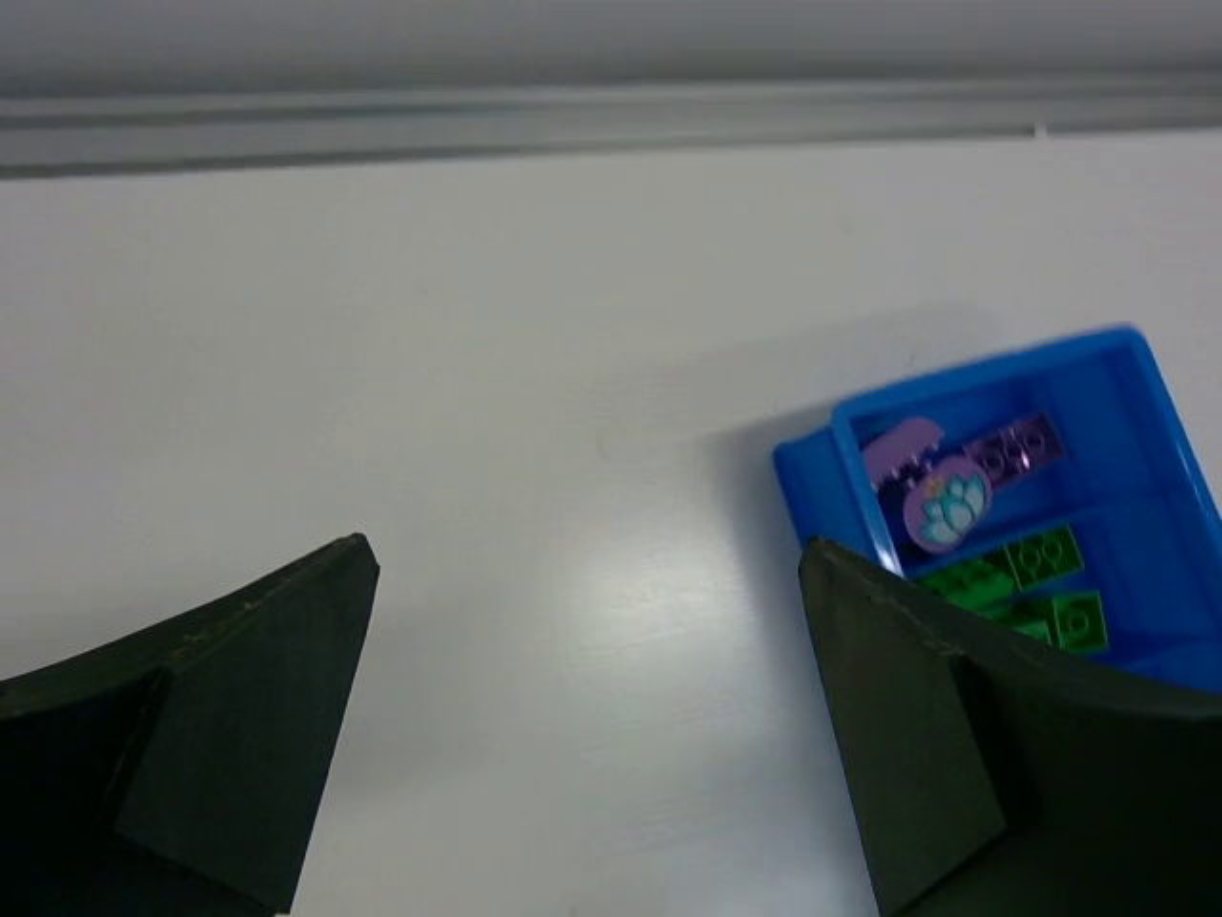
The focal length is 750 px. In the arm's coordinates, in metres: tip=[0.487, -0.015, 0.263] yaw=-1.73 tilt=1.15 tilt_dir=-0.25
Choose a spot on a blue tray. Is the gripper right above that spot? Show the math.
Blue tray: at (1131, 491)
Spot straight below the gripper: (510, 621)
Gap right in the image ≈ 0.345 m
Gap up in the image ≈ 0.070 m
Image right, in the arm's axes = (cos(yaw), sin(yaw)) = (cos(-1.73), sin(-1.73)) = (-0.159, -0.987)
Image up, in the arm's axes = (-sin(yaw), cos(yaw)) = (0.987, -0.159)
Move = gap right · image right + gap up · image up = 0.345 · (-0.159, -0.987) + 0.070 · (0.987, -0.159) = (0.014, -0.352) m
Target = tip + move = (0.487, -0.015) + (0.014, -0.352) = (0.501, -0.367) m
Distance to move = √(0.014² + (-0.352)²) = 0.352 m
Lined up (within 0.02 m)? 0.352 ≥ 0.02, so no
